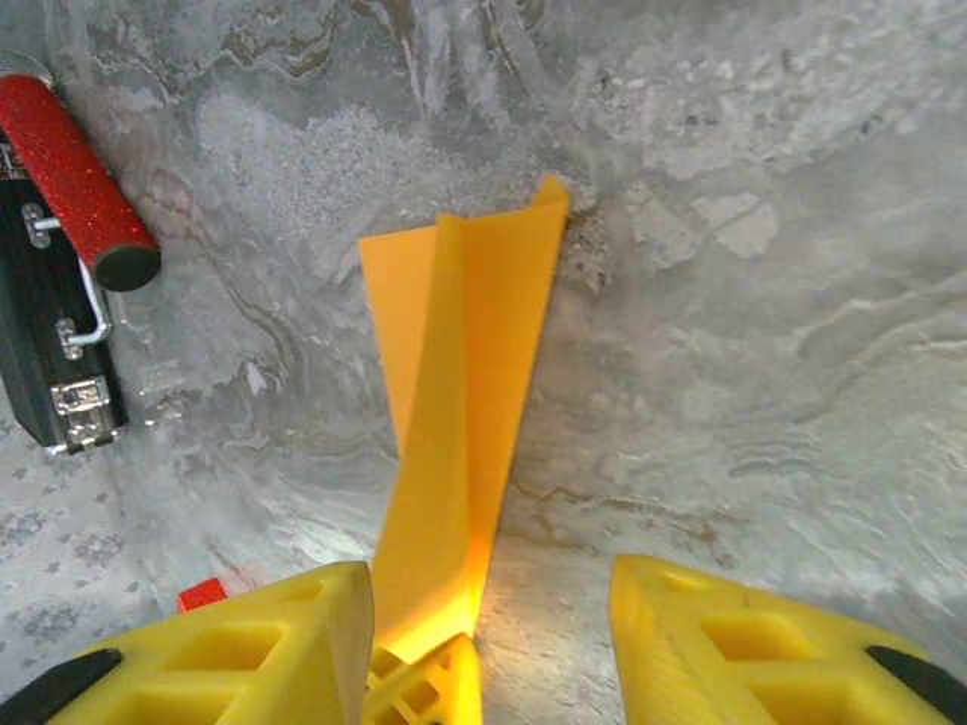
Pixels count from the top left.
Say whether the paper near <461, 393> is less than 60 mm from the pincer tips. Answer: no
